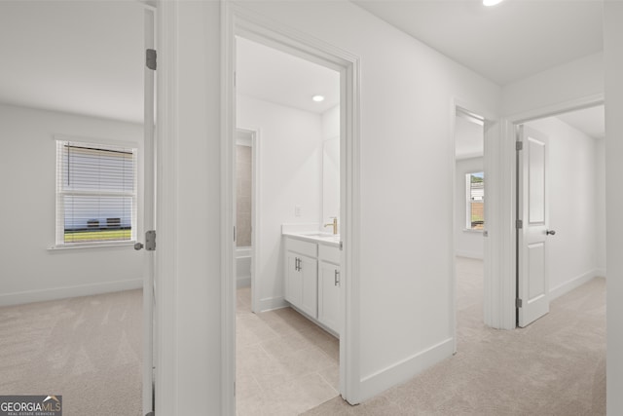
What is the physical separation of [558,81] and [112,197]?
12.2 feet

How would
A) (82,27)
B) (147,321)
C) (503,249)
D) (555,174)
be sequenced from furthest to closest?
(555,174) → (503,249) → (82,27) → (147,321)

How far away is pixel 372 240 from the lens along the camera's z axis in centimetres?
189

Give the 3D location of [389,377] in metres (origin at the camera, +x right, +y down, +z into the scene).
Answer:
(0.53, 1.15, 1.93)

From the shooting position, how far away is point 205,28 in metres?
1.33

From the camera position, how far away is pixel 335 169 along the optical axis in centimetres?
353

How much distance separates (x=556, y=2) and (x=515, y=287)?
2446 mm

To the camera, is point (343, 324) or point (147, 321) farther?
point (343, 324)

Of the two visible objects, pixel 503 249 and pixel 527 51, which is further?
pixel 503 249

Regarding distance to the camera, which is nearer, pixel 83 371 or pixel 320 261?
pixel 83 371

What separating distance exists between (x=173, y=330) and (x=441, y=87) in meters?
2.53

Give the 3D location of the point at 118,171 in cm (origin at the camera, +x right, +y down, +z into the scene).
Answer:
(-119, -22, 175)

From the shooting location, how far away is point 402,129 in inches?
81.5

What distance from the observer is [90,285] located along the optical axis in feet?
6.24

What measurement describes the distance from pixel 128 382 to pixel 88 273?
75 centimetres

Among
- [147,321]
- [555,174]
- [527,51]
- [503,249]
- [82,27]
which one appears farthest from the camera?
[555,174]

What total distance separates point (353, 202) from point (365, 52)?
3.25ft

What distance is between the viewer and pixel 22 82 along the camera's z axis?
5.93 feet

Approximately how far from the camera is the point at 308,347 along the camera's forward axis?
2.47 m

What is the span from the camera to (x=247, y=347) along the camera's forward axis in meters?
2.44

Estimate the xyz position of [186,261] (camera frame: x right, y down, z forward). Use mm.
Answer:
(-564, 241, 1284)

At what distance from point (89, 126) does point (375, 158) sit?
6.05 ft

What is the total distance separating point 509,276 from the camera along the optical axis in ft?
9.43
